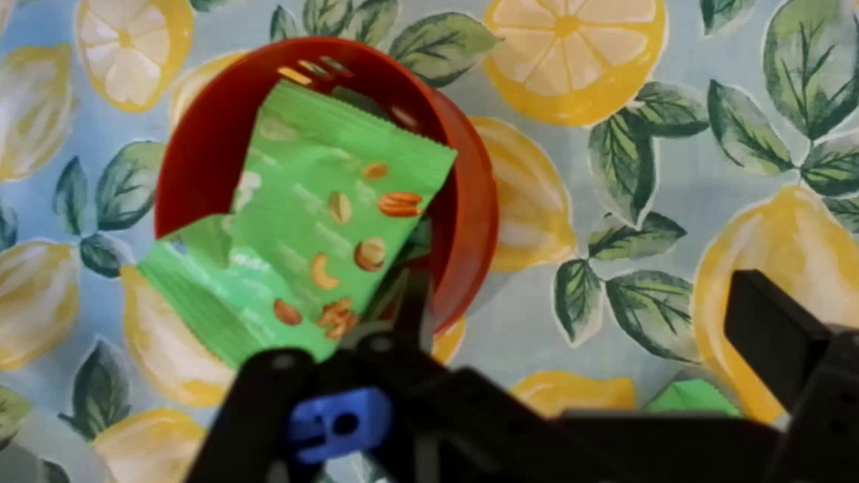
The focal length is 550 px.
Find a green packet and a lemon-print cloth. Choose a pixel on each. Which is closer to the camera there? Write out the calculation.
Green packet: at (268, 271), depth ≈ 18.3 cm
Lemon-print cloth: at (703, 94), depth ≈ 22.7 cm
Comparison: 18.3 < 22.7
Closer to the camera: green packet
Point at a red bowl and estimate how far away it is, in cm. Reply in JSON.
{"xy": [201, 168], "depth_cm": 20.3}
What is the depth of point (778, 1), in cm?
22.2
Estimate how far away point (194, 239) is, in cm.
18.9
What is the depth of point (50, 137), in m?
0.307
